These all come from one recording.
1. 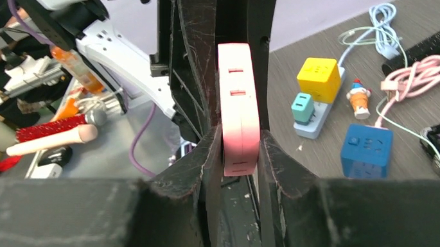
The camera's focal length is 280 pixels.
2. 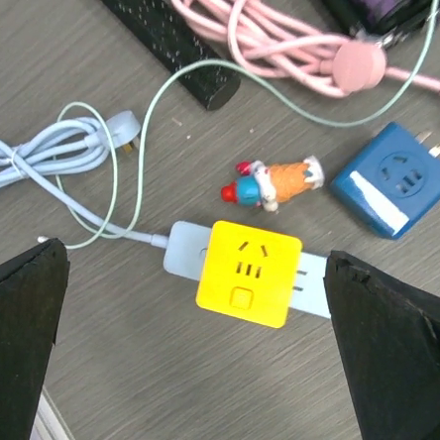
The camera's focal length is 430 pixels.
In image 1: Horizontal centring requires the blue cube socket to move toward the left.
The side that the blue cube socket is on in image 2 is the right.
